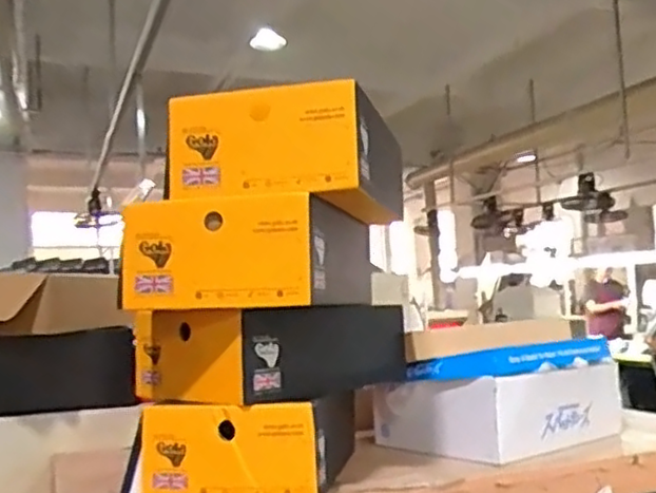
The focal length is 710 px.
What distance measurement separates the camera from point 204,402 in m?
0.796

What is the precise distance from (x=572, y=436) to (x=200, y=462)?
0.541 meters

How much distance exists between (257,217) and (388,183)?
0.322 meters

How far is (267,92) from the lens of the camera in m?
0.774

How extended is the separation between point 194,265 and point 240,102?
185 mm

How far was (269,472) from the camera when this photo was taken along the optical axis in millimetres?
761

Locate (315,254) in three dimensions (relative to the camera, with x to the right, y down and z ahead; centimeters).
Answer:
(-1.3, 0.9, 77.0)

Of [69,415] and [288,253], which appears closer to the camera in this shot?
[288,253]

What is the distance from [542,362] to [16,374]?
2.414ft

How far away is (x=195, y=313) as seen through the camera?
0.804m

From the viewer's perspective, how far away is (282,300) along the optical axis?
2.485 ft

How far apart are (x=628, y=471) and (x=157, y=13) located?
2.220 metres

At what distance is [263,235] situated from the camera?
751 millimetres

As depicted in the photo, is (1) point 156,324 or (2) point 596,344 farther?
(2) point 596,344

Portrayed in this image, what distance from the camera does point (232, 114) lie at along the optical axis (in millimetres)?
785

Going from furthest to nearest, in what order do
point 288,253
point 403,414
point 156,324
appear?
point 403,414
point 156,324
point 288,253

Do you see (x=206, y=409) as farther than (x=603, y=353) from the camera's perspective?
No

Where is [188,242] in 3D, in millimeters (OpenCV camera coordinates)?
(-152, -5, 776)

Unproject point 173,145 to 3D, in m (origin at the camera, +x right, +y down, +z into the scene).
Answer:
(-0.173, -0.114, 0.795)

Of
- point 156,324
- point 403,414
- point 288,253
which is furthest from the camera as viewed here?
point 403,414

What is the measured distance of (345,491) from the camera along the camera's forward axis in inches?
32.19

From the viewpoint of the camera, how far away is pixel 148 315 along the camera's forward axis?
86.9cm

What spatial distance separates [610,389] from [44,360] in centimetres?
82.9
